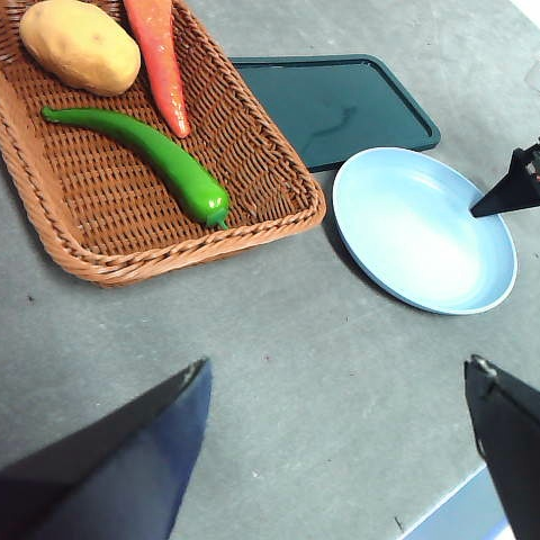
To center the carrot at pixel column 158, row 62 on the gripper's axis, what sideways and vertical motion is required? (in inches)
6.1 in left and 3.3 in up
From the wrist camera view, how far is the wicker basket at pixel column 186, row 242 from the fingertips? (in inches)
8.7 in
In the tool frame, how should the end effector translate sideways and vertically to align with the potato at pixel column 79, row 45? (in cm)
19.7 cm left and 9.5 cm up
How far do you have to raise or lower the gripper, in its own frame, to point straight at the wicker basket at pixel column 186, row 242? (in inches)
0.9 in down
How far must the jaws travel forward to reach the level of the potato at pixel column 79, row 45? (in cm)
31.4 cm
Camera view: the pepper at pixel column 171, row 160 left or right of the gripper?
left
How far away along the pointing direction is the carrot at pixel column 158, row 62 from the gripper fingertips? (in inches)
14.2 in
